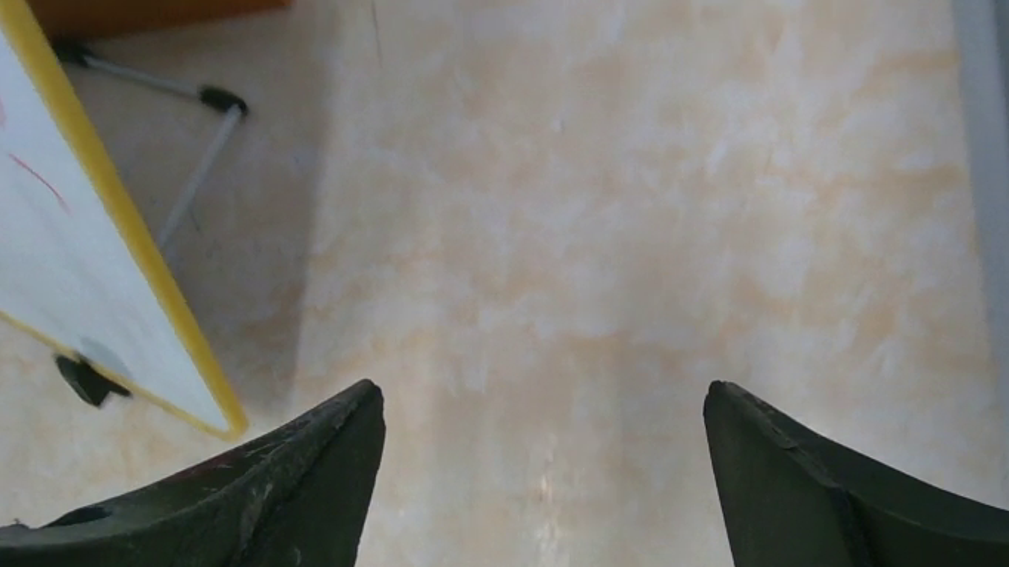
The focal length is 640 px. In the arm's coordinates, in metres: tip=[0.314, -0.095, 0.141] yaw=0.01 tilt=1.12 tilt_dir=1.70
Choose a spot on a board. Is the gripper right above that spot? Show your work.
Board: at (49, 253)
Spot straight below the gripper: (622, 423)
Gap right in the image ≈ -0.193 m
Gap up in the image ≈ 0.057 m
Image right, in the arm's axes = (cos(yaw), sin(yaw)) = (cos(0.01), sin(0.01)) = (1.000, 0.010)
Image up, in the arm's axes = (-sin(yaw), cos(yaw)) = (-0.010, 1.000)
Move = gap right × image right + gap up × image up = -0.193 × (1.000, 0.010) + 0.057 × (-0.010, 1.000) = (-0.194, 0.055) m
Target = tip + move = (0.314, -0.095) + (-0.194, 0.055) = (0.120, -0.040) m
Distance to move = √((-0.194)² + 0.055²) = 0.202 m
Lined up (within 0.02 m)? 0.202 ≥ 0.02, so no
